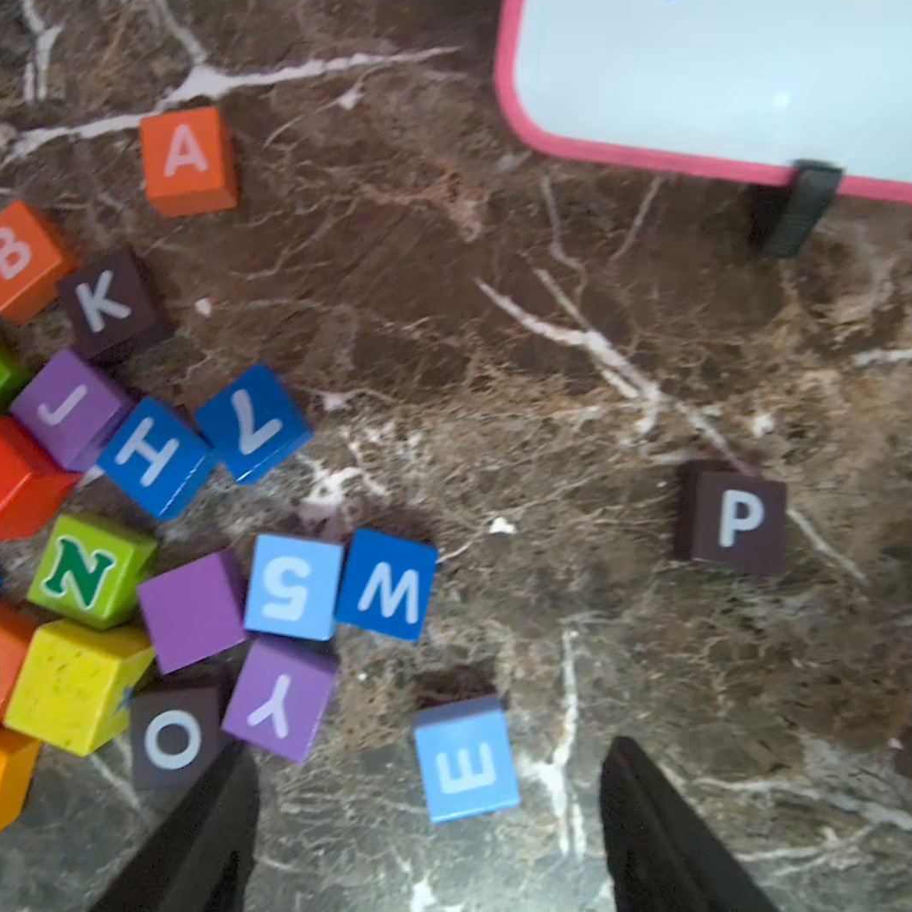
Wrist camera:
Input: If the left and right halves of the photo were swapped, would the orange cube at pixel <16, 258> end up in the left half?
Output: No.
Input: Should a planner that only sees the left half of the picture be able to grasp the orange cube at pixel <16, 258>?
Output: Yes.
